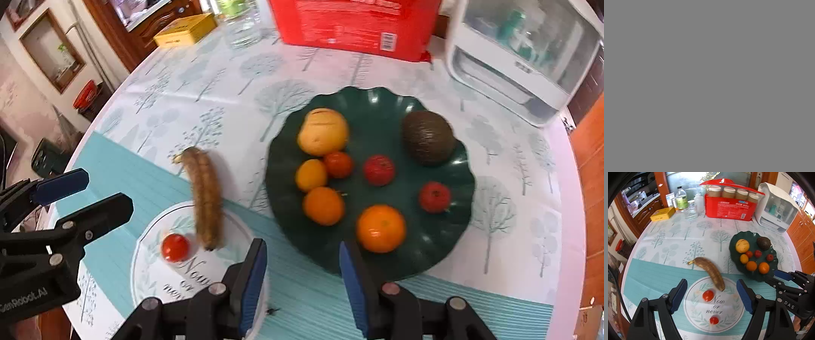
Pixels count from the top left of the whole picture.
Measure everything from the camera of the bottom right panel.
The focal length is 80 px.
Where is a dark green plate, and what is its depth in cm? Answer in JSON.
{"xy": [774, 254], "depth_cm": 28.5}
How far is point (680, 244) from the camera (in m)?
0.332
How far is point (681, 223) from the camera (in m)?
0.405
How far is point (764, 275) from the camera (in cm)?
25.2
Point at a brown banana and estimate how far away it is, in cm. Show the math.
Position in the image: (710, 272)
Endpoints: (694, 258), (724, 283)
Size in pixels = √((724 − 694)² + (283 − 258)²) = 39 px
Actual size ≈ 13.0 cm
Distance from the camera = focal length × actual size ÷ size in pixels = 80 × 13.0 ÷ 39 = 26.7 cm
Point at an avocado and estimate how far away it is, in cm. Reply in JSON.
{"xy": [763, 243], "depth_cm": 28.4}
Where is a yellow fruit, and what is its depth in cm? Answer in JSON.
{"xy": [742, 246], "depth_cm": 27.1}
